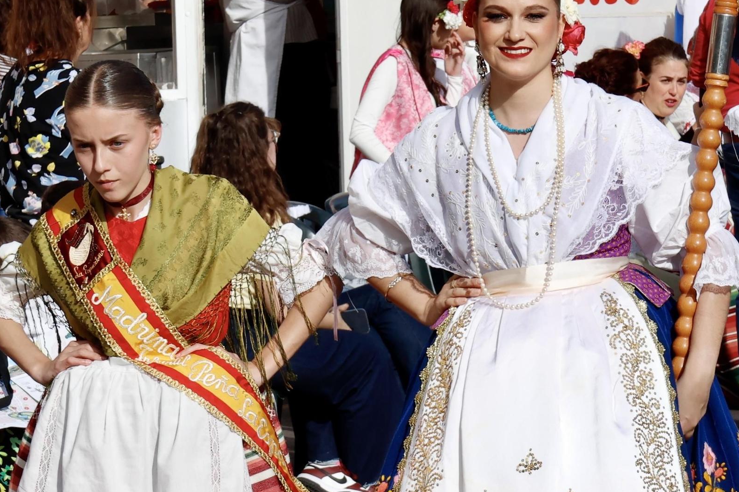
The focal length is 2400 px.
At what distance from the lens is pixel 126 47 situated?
13655 millimetres

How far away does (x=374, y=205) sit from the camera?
232 inches

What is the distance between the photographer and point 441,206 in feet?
18.7

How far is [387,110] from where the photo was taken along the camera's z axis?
11.2 meters

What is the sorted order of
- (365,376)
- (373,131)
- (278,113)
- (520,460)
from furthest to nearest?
(278,113)
(373,131)
(365,376)
(520,460)

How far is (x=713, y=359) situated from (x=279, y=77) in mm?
9063

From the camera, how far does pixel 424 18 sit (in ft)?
36.8

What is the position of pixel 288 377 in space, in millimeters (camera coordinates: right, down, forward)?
(-217, 350, 6399)

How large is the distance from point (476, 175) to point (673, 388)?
0.68 m

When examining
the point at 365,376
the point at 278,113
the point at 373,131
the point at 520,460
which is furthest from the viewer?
the point at 278,113

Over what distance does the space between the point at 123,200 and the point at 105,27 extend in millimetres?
8051

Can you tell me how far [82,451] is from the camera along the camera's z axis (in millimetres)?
5662

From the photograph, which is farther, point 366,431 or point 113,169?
point 366,431

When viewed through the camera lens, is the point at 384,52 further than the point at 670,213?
Yes

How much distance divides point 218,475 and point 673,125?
8.60 meters

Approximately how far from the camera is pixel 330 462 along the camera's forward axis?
9.41 meters

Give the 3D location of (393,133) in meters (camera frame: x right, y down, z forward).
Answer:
(0.11, -0.52, 11.22)

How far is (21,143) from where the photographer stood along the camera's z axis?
9226 mm

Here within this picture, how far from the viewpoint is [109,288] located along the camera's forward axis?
18.9ft

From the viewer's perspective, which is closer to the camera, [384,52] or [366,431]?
[366,431]

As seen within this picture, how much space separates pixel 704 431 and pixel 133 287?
1.40 m

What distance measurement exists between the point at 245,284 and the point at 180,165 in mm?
7122

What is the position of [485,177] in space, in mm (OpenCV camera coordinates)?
(265, -158, 5509)
